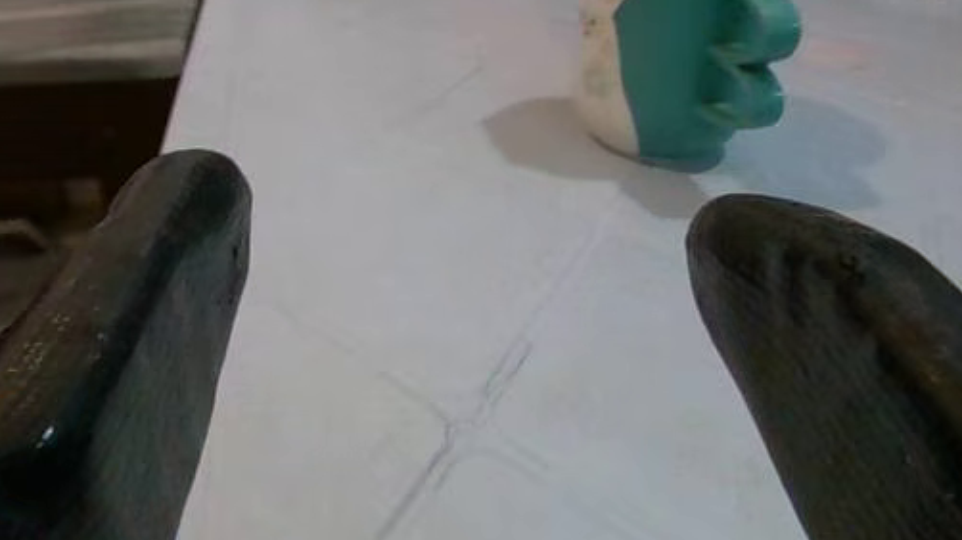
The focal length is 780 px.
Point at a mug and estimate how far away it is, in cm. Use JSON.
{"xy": [679, 31], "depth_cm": 28.7}
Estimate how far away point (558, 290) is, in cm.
25.8
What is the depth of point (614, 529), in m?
0.179
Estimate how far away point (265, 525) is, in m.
0.176
